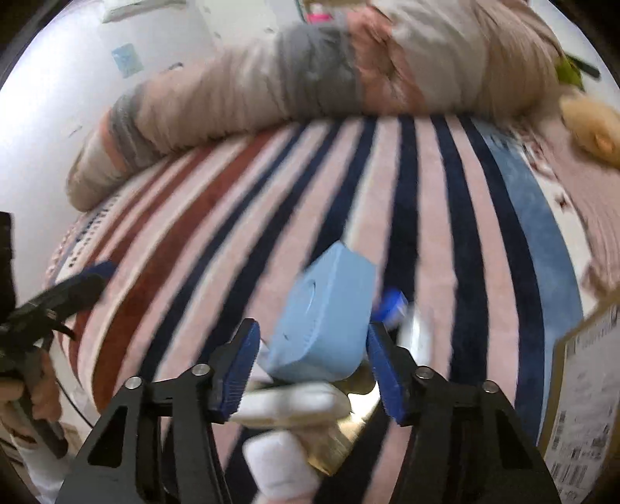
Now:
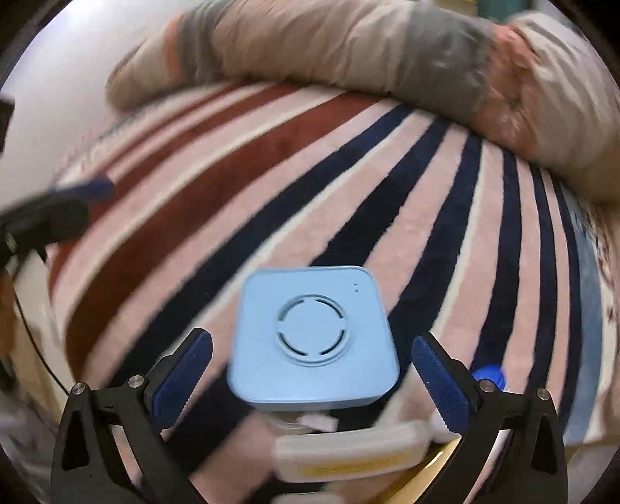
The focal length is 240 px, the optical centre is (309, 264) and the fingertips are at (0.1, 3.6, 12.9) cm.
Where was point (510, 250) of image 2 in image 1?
[402, 196]
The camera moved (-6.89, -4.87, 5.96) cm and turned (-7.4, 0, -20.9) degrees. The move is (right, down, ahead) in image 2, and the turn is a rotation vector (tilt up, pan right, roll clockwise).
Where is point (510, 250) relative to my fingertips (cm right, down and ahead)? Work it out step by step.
Same point in image 1: (402, 196)
Lens distortion: too large to triangulate
Depth ≈ 17.6 cm
Right of the camera ≈ 20.2 cm
Down from the camera ≈ -1.4 cm
Offset = (right, down, depth) - fingertips = (20.2, -1.4, 17.6) - (0.1, 3.6, 12.9) = (20.1, -5.0, 4.7) cm
Between the fingers? no
